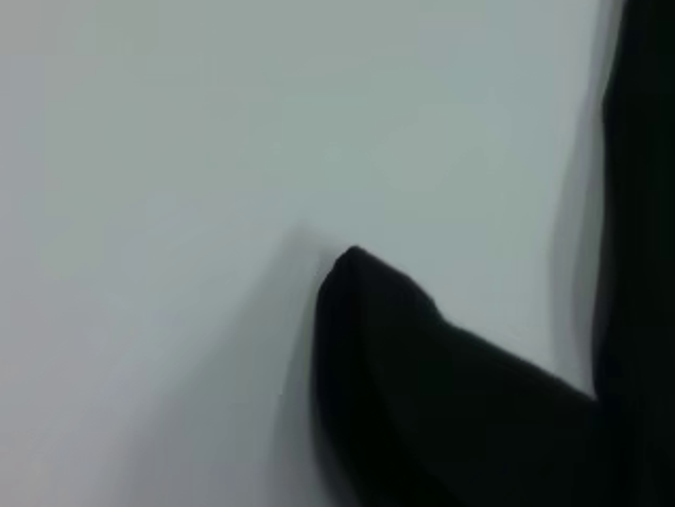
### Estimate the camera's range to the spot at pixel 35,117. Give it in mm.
208 mm

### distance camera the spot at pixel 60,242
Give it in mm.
202 mm

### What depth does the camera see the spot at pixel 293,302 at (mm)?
233 mm

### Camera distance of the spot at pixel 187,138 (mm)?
230 mm

